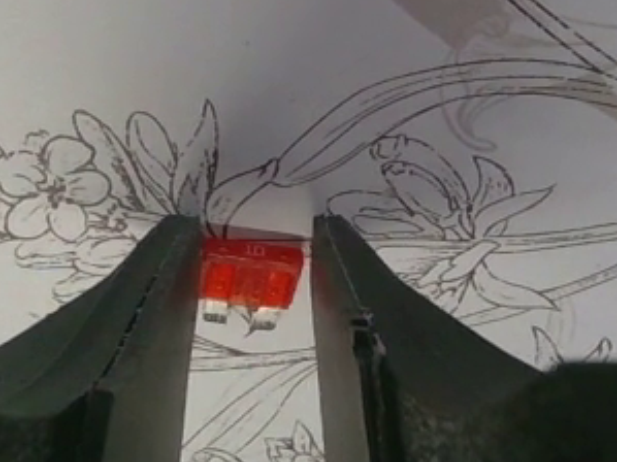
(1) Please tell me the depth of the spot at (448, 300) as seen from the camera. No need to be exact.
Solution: The distance between the lens and the spot at (448, 300) is 165 millimeters.
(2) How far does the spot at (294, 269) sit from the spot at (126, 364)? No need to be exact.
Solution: The distance of the spot at (126, 364) from the spot at (294, 269) is about 74 millimeters.
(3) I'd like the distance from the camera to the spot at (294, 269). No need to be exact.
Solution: The distance from the camera to the spot at (294, 269) is 153 millimeters.
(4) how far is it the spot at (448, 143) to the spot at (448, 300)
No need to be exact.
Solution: The distance from the spot at (448, 143) to the spot at (448, 300) is 35 millimeters.
